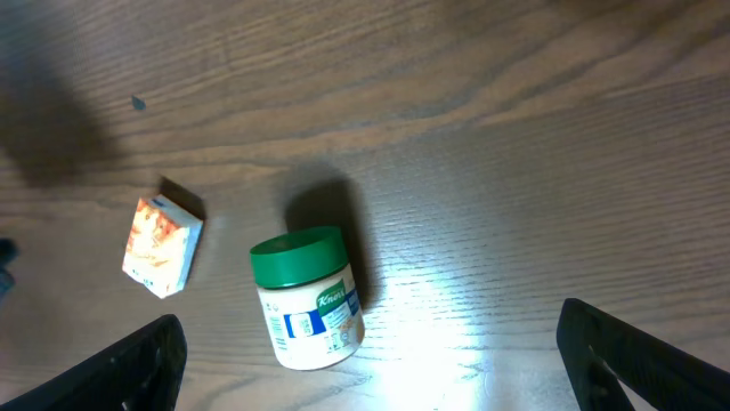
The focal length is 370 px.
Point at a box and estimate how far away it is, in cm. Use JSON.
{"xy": [165, 227], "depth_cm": 29.5}
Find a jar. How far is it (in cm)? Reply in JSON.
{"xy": [300, 264], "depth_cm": 23.1}
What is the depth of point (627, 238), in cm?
23.1
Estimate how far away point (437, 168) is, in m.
0.255
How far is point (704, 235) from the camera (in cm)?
22.0
